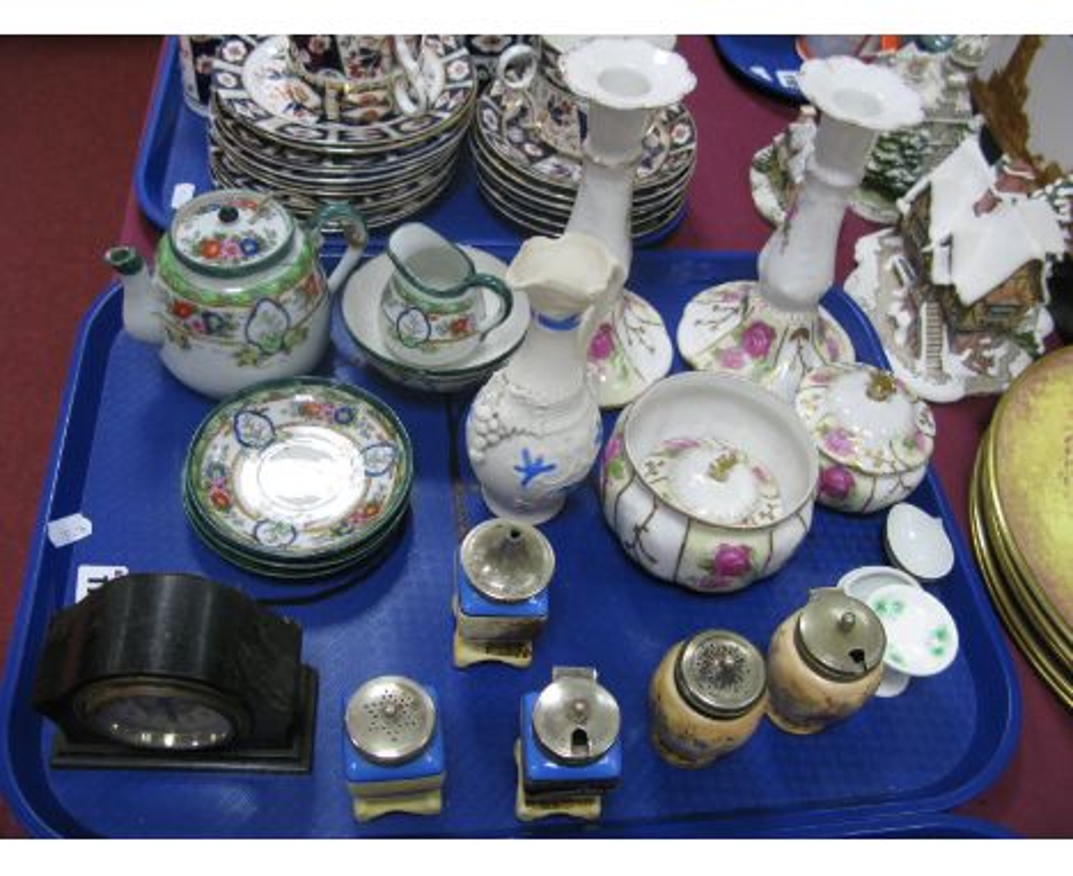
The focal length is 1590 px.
The overall length of the clock case works out to 12 centimetres.
